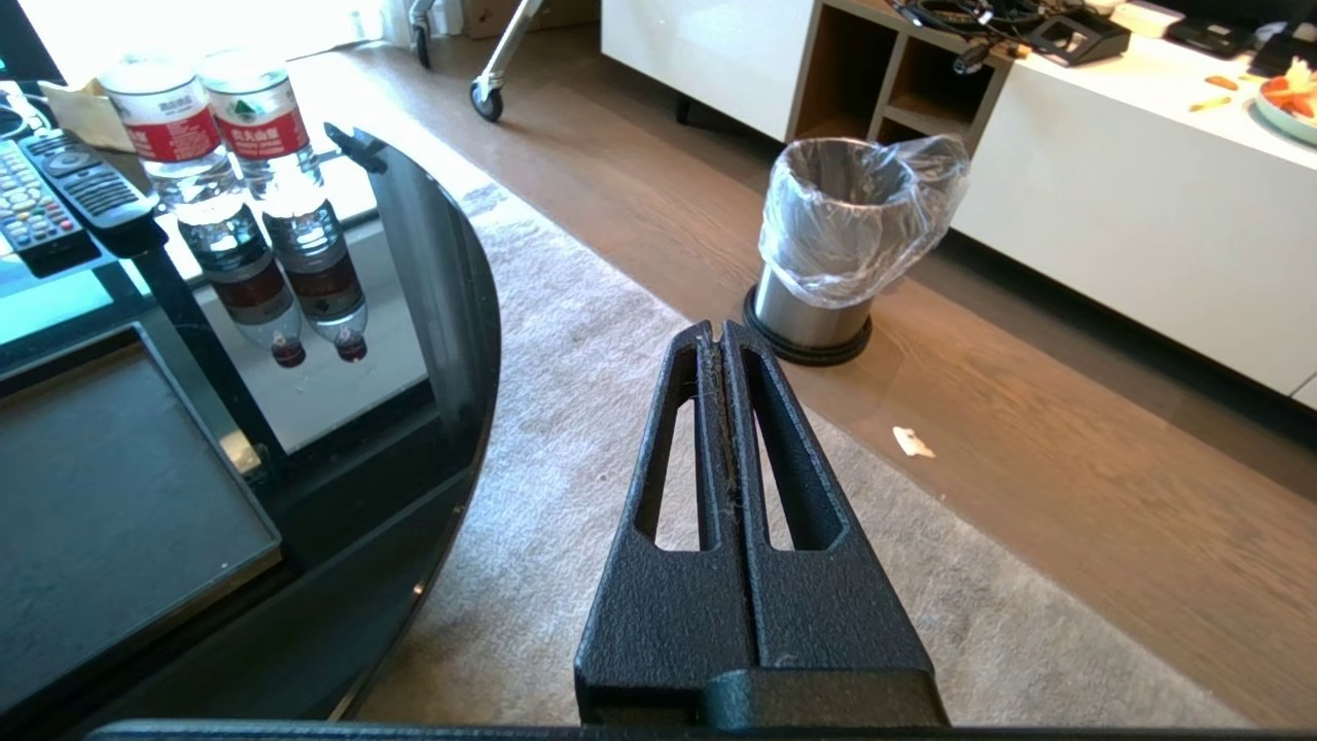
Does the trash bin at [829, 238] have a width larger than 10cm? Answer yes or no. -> yes
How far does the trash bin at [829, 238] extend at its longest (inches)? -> approximately 13.8in
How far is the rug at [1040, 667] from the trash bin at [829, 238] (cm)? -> approximately 60.8cm
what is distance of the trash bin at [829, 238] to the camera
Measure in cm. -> approximately 94.0cm
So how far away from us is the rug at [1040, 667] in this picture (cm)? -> approximately 82.3cm
